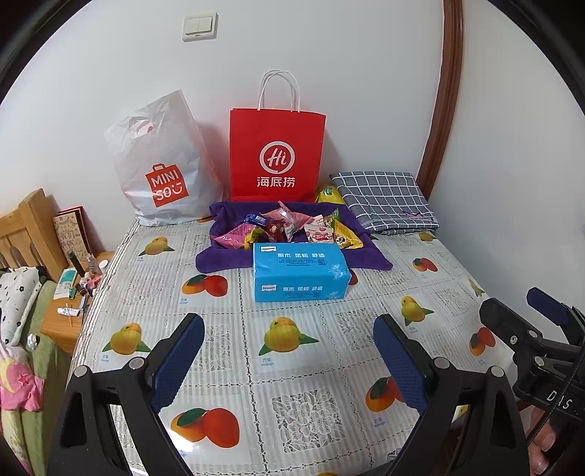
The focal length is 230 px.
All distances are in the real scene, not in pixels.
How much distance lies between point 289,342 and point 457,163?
0.79 meters

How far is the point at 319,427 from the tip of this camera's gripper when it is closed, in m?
0.19

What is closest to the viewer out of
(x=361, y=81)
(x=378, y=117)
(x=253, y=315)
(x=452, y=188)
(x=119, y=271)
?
(x=253, y=315)

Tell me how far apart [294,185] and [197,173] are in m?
0.25

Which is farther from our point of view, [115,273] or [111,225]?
[111,225]

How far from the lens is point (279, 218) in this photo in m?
0.49

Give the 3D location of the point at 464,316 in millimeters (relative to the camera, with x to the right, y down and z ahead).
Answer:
(371, 132, 351)

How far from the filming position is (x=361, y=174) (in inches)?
26.01

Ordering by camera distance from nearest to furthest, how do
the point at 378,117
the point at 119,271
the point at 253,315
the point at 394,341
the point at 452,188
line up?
the point at 394,341 → the point at 253,315 → the point at 119,271 → the point at 378,117 → the point at 452,188

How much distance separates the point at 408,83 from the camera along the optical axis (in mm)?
496

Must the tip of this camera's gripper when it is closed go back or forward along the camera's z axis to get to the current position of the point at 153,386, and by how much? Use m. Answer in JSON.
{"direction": "back", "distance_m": 0.073}

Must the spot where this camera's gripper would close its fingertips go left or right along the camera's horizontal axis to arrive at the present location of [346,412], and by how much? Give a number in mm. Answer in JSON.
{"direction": "right", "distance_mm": 74}

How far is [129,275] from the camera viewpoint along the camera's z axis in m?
0.37

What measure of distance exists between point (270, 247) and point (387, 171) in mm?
574

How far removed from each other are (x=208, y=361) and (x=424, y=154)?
3.004 feet

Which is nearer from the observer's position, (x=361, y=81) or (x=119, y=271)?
(x=119, y=271)

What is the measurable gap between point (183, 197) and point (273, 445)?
1.679ft

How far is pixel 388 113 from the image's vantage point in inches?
22.33

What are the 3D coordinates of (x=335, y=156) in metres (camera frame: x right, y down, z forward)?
(0.147, -0.304, 0.642)

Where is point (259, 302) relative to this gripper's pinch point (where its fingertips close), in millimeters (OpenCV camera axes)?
(-47, 45, 232)

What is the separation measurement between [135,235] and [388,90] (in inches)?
33.12

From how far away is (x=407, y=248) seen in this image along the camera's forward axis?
533 millimetres

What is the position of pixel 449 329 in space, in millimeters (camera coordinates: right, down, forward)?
(307, 143, 328)

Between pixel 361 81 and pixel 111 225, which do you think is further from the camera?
pixel 111 225

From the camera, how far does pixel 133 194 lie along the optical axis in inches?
17.54

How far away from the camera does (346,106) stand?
54.3cm

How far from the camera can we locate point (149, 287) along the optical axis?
35.4 cm
